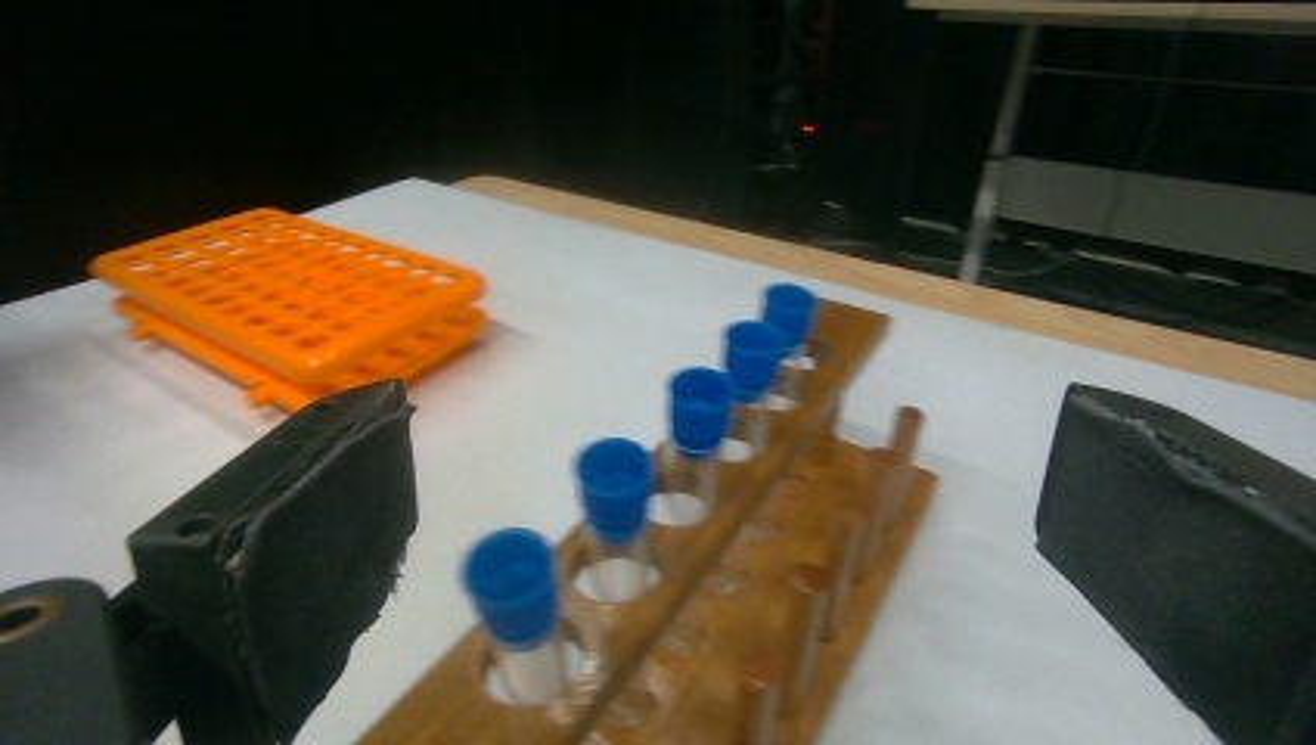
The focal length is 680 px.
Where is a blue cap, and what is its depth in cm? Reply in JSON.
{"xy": [510, 578], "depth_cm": 12.3}
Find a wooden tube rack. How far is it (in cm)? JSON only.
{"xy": [706, 672], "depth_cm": 22.0}
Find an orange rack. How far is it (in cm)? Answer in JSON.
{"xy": [311, 308], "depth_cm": 37.1}
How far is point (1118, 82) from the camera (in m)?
1.566
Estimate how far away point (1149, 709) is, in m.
0.219
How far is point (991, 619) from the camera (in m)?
0.250
